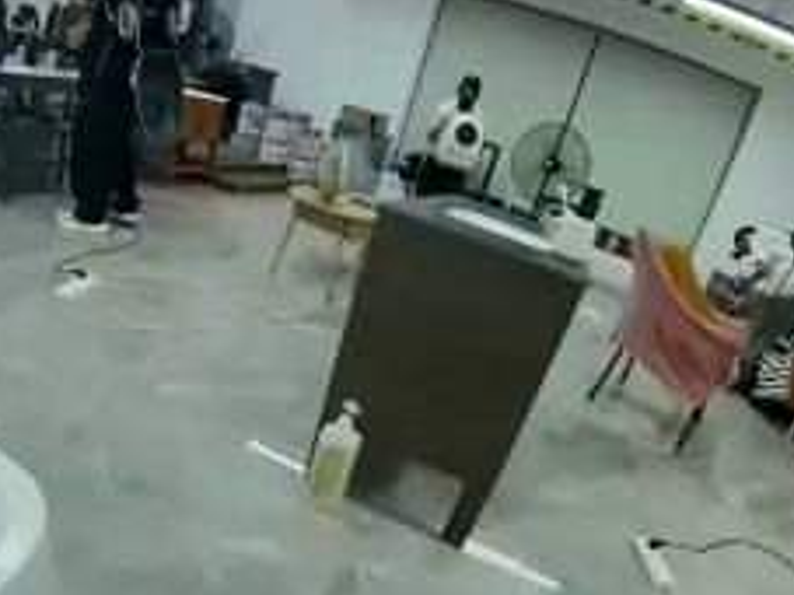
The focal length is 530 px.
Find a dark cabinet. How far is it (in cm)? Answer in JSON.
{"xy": [449, 365], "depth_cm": 116.2}
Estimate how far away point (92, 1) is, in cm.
200.7
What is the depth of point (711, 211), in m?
4.35
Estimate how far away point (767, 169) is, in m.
4.10
